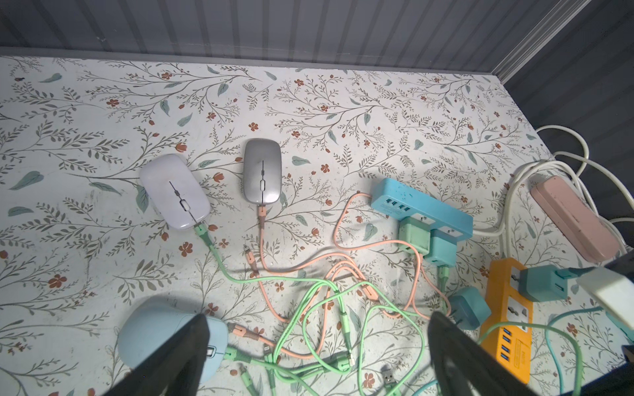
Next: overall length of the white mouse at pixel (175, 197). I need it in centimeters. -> Probably 11 cm.
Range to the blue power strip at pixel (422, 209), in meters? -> It's roughly 0.33 m from the lens.
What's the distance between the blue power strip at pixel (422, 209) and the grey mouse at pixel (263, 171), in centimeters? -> It's about 24 cm.
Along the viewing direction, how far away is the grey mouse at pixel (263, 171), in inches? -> About 13 in from the camera.
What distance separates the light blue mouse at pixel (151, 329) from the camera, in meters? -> About 0.22 m from the camera.
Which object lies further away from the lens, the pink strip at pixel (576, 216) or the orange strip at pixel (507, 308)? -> That would be the pink strip.
